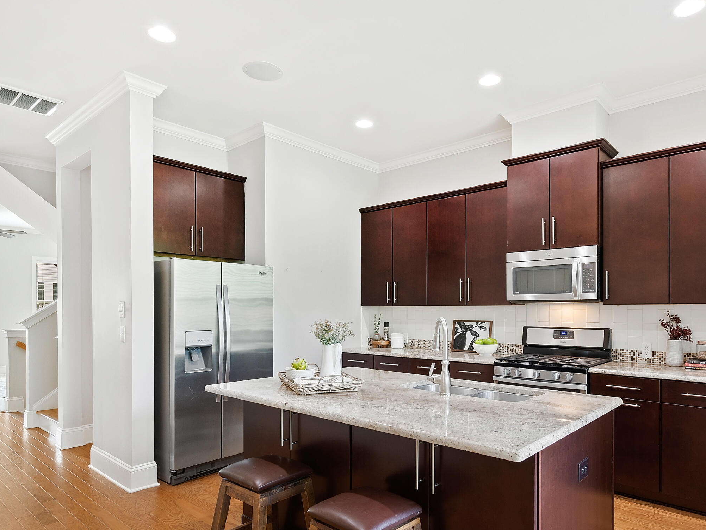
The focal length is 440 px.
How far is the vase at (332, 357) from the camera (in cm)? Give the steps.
Edge pixels: (331, 343), (330, 376)
Physical size: about 19.9 cm
Apparent size = sqrt((331 - 330)^2 + (376 - 343)^2) = 33 px
Distance from the camera = focal length * physical size / apparent size = 440 * 19.9 / 33 = 265.3 cm
